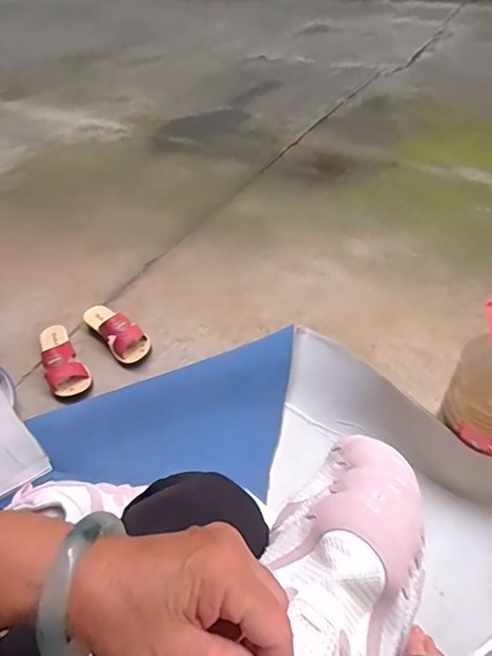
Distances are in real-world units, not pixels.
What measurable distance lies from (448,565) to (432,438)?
0.197 meters

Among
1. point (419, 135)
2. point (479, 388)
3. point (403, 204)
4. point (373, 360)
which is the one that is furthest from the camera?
point (419, 135)

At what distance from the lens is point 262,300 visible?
3.881 ft

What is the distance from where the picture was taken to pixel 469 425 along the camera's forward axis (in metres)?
0.706

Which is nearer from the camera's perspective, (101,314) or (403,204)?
(101,314)

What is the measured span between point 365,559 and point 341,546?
1.7 centimetres

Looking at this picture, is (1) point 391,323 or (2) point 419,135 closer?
(1) point 391,323

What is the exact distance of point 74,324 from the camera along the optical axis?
3.982ft

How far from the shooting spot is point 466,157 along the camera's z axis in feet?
5.685

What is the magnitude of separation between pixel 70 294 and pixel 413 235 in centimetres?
96.5

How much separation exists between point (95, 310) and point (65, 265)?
0.290 m

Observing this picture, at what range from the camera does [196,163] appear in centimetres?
175.6

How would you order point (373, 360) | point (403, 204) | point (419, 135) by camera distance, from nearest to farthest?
point (373, 360)
point (403, 204)
point (419, 135)

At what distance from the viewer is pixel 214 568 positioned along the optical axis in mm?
209

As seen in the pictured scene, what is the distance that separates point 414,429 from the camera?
829mm

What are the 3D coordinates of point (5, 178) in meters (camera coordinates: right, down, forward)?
(-0.972, -0.602, 1.905)

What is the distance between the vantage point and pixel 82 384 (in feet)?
3.382

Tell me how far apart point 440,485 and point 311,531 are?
57.7 cm

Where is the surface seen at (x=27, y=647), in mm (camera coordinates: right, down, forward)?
(-165, 242, 357)

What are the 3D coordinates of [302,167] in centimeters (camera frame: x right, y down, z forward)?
(20.4, -57.6, 169.4)

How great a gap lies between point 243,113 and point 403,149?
2.171ft

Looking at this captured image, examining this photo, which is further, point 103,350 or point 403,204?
point 403,204

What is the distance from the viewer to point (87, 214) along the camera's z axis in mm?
1497
